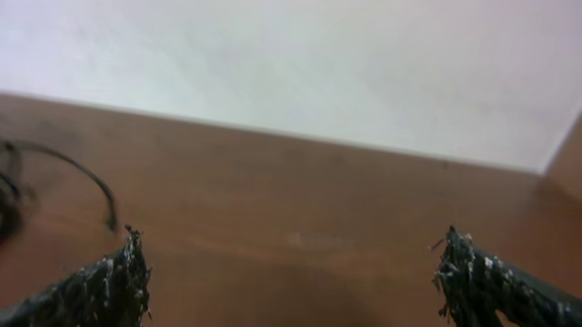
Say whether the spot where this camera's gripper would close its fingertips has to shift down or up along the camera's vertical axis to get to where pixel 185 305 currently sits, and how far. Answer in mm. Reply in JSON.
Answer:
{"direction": "down", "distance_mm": 96}

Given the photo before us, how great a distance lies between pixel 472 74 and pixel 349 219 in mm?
380

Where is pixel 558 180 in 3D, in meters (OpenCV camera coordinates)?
(0.550, 0.037, 0.593)

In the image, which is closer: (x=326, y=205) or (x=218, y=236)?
(x=218, y=236)

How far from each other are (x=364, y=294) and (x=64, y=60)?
673mm

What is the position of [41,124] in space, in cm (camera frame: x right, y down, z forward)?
(-44.5, -6.7, 52.6)

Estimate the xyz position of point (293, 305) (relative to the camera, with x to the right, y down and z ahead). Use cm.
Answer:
(0.5, 13.7, 28.0)

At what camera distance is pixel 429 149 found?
61.5 centimetres

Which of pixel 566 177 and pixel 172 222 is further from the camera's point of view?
pixel 566 177

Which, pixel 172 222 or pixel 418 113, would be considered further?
pixel 418 113

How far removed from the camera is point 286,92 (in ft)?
1.891

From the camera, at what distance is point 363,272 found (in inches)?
12.81

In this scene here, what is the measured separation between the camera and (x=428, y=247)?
1.231 feet

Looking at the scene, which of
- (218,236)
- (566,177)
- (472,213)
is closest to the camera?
(218,236)

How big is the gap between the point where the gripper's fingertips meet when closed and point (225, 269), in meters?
0.235

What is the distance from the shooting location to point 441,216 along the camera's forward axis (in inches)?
17.32

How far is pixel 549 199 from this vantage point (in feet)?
1.739

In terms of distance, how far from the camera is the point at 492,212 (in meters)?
0.469

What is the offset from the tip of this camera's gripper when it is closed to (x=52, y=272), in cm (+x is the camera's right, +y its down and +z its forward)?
(-22.4, 7.0, 18.3)

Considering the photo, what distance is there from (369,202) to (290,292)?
211mm

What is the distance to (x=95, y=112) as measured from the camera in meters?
0.603

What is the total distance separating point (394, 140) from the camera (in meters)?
0.610

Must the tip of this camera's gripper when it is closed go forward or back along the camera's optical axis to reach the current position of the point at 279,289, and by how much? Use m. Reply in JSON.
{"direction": "forward", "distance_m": 0.199}

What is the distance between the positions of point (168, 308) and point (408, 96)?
52.4cm

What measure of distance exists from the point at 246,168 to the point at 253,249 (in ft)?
0.590

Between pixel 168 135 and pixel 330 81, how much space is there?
1.062ft

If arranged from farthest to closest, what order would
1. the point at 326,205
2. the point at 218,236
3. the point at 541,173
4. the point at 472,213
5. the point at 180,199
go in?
1. the point at 541,173
2. the point at 472,213
3. the point at 326,205
4. the point at 180,199
5. the point at 218,236
